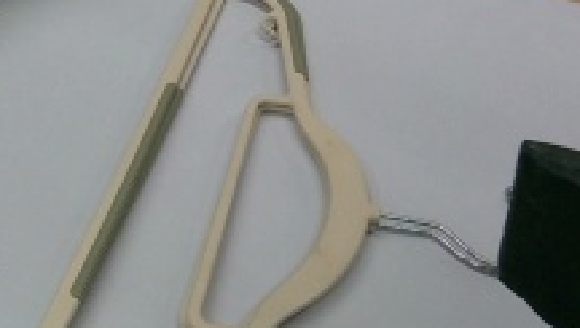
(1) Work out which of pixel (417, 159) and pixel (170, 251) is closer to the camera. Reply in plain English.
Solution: It looks like pixel (170, 251) is nearer.
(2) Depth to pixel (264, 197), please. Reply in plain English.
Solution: The depth is 299 mm.
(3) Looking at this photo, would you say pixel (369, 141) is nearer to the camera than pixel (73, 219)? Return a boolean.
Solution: false
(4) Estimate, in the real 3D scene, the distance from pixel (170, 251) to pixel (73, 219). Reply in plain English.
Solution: 55 mm or so.
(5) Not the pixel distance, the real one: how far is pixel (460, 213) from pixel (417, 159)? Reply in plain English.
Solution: About 38 mm.
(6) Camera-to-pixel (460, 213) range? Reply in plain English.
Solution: 297 mm from the camera.
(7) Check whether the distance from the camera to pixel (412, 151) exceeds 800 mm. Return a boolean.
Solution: false
